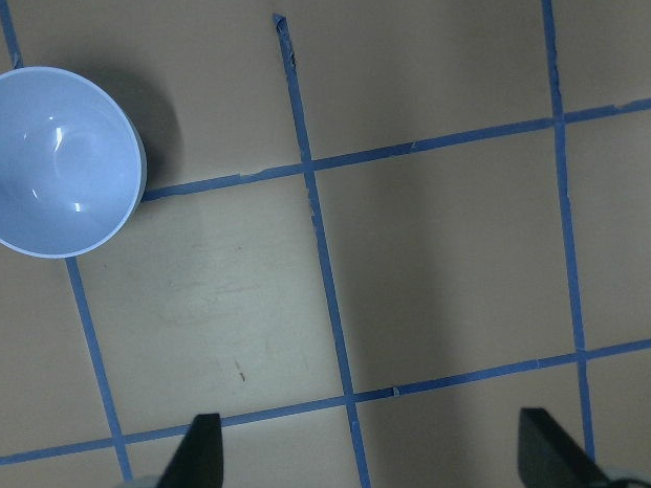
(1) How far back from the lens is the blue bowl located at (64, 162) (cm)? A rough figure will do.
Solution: About 45 cm
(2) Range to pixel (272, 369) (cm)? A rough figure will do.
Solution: About 49 cm
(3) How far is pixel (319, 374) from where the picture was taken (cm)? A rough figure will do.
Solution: About 49 cm
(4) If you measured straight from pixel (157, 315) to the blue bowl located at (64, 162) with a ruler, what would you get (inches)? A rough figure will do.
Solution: About 7 in
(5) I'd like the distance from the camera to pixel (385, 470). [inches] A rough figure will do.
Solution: About 20 in
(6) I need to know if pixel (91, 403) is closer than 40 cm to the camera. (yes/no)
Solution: No
